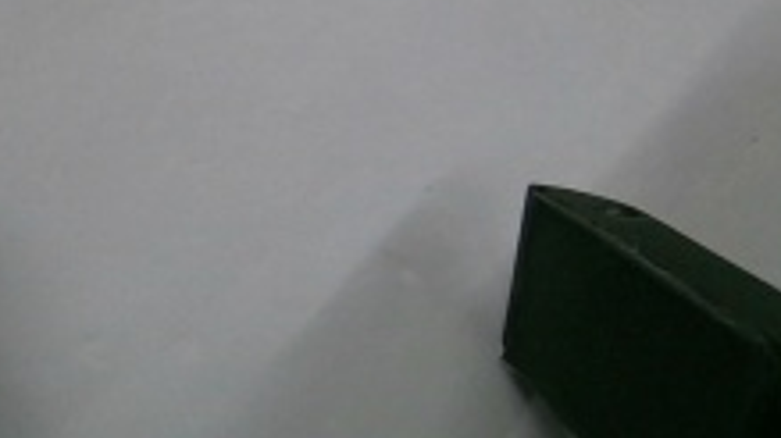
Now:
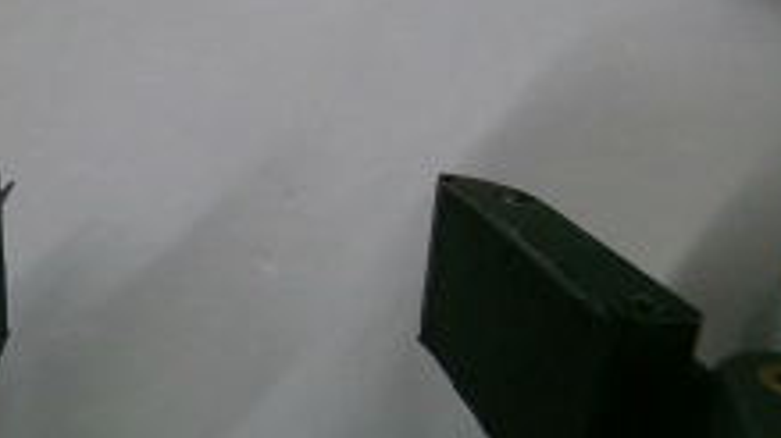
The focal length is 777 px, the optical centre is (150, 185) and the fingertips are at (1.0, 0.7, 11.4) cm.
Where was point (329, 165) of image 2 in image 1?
[473, 154]
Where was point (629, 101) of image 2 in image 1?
out of view
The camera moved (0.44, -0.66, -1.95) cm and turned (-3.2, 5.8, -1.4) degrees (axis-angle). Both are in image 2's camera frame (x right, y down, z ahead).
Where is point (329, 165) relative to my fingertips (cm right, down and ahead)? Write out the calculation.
Same point in image 1: (473, 154)
Lens distortion: small
Corrected for the turn = (473, 154) rotated by (3.2, -5.8, 1.4) degrees = (386, 119)
Shift in x = 386 − 329 = 57 px
Pixels from centre = 386 − 150 = 236 px
Depth = (focal length × move right − pixels from centre × move ahead) / shift = (777 × 0.44 − 236 × (-1.95)) / 57 = (341.88 − (-460.2)) / 57 = 802.08 / 57 = 14.1 cm
Right of the camera = (x − centre x) × depth / focal length = (329 − 150) × 14.1 / 777 = 3.2 cm
Down from the camera = (y − centre y) × depth / focal length = (165 − 185) × 14.1 / 777 = -0.4 cm
Offset = (right, down, depth) − fingertips = (3.2, -0.4, 14.1) − (1.0, 0.7, 11.4) = (2.2, -1.1, 2.7) cm
Between the fingers? no
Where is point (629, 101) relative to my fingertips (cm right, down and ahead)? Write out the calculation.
Same point in image 1: out of view, so can't triangulate
Depth by eye ≈ 15.0 cm
Right of the camera = (x − centre x) × depth / focal length = (629 − 150) × 15.0 / 777 = 9.2 cm
Down from the camera = (y − centre y) × depth / focal length = (101 − 185) × 15.0 / 777 = -1.6 cm
Offset = (right, down, depth) − fingertips = (9.2, -1.6, 15.0) − (1.0, 0.7, 11.4) = (8.2, -2.3, 3.6) cm
Between the fingers? no
